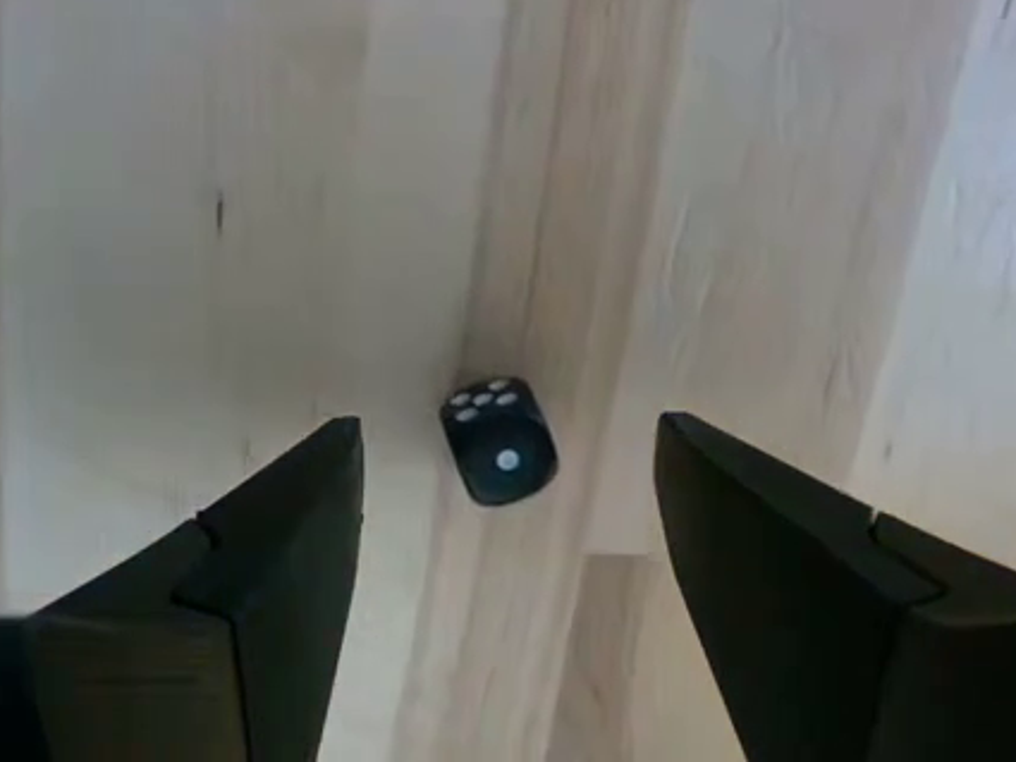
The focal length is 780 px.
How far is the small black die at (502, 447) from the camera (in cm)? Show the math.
Real size ≈ 1.8 cm
Opposite edges: (480, 384), (521, 499)
Size in pixels = √((521 − 480)² + (499 − 384)²) = 122 px
Depth = focal length × real size / size in pixels = 780 × 1.8 / 122 = 11.5 cm
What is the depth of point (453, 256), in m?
0.114
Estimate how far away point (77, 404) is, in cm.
11.4
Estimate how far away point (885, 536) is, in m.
0.072
